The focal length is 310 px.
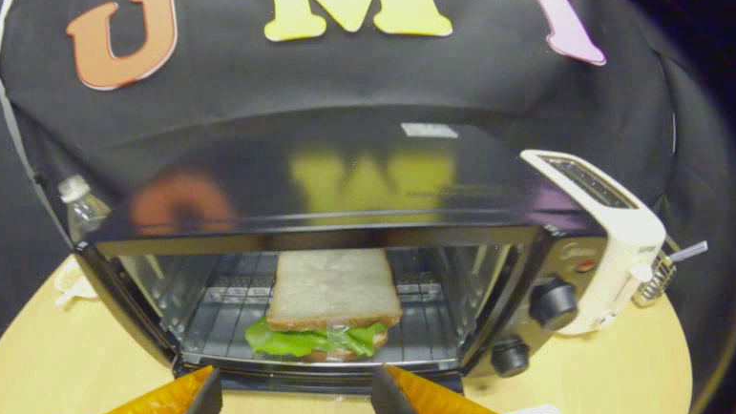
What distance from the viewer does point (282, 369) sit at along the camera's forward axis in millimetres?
216

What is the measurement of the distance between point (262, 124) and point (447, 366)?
0.499 metres

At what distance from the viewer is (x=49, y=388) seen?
0.460 feet

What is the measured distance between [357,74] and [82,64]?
0.596m

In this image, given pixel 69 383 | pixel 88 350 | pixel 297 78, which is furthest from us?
pixel 297 78

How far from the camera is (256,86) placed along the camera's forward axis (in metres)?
0.486

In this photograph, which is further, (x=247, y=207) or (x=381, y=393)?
(x=247, y=207)

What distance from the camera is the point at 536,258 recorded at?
0.152m

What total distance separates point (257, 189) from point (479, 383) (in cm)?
27.8

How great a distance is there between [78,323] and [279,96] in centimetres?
53.1

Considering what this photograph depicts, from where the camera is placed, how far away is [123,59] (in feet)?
1.350

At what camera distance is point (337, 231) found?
0.142 metres

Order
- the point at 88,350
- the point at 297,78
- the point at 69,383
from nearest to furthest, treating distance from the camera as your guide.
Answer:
1. the point at 69,383
2. the point at 88,350
3. the point at 297,78

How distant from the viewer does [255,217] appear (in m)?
0.152

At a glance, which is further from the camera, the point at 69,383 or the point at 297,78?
the point at 297,78

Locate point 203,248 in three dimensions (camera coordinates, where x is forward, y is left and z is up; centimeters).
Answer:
(14.1, 8.5, -2.3)

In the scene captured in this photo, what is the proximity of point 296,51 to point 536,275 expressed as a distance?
51.5 centimetres

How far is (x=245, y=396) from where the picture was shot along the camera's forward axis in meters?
0.211

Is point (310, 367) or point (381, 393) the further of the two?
point (310, 367)

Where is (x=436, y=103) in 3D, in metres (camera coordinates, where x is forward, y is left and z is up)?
(0.581, -0.149, 0.237)

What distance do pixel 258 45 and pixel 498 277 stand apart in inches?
20.71

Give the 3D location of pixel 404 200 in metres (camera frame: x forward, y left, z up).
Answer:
(0.167, -0.020, 0.004)

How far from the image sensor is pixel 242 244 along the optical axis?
14.2 centimetres
